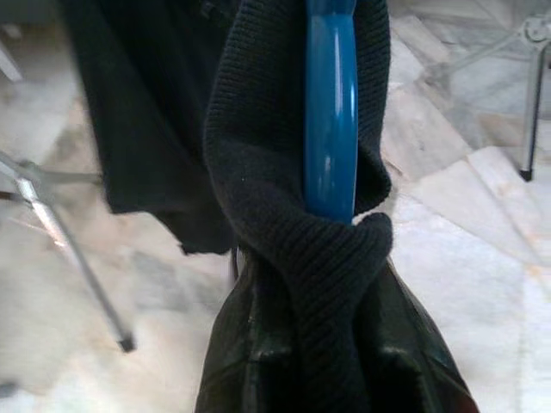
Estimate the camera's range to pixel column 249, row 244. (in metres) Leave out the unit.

0.068

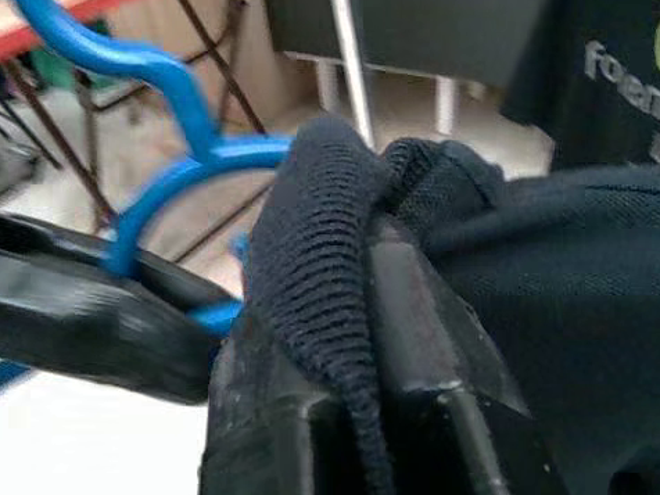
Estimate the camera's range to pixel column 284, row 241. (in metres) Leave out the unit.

0.071

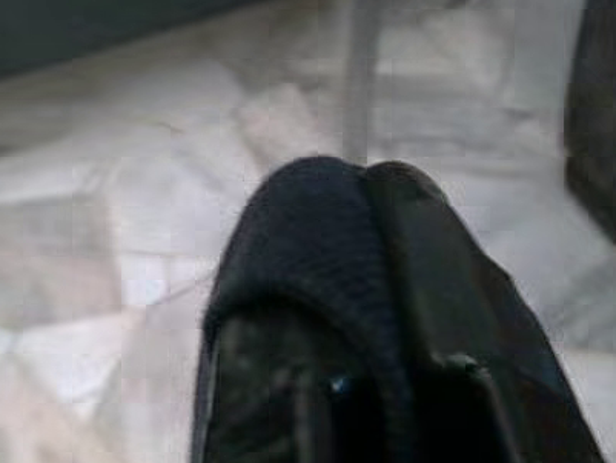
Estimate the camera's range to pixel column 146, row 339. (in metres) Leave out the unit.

0.866

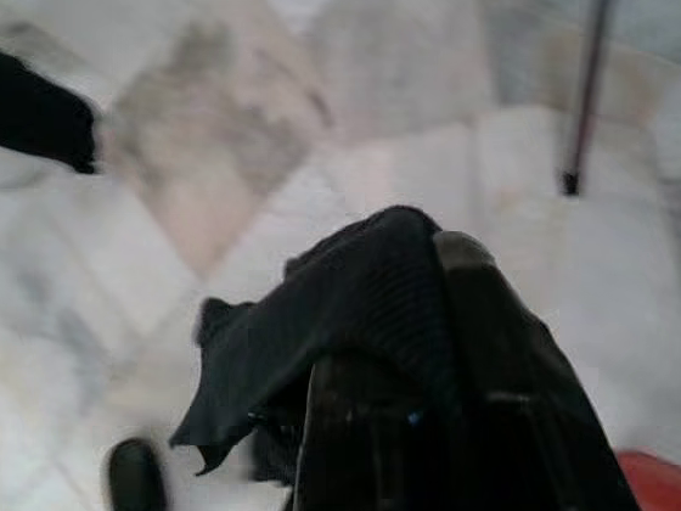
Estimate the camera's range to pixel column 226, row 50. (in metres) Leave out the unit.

0.777

